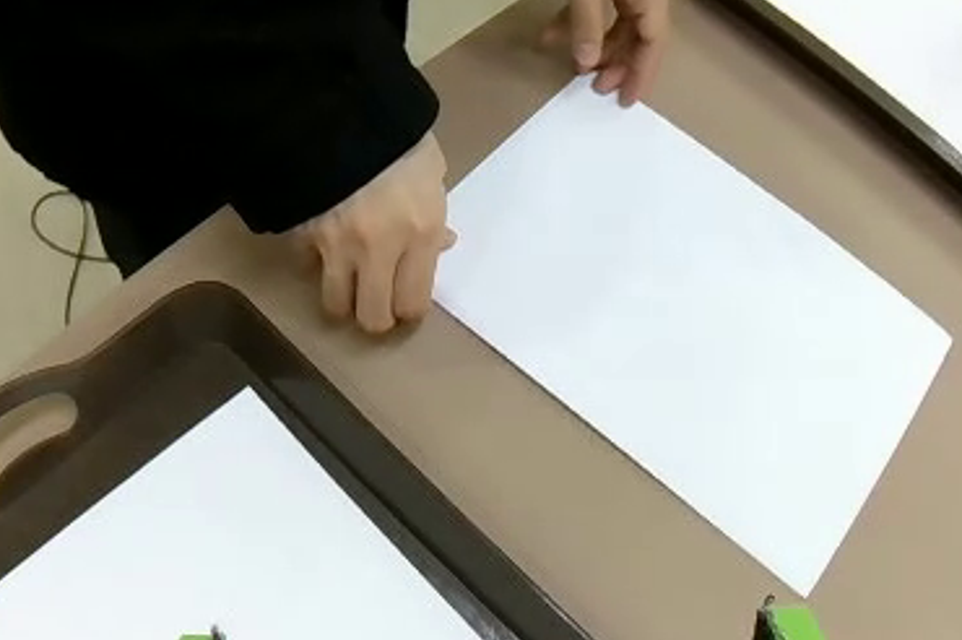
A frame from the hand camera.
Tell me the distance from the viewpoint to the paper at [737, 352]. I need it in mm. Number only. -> 527
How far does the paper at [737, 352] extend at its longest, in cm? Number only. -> 30.2
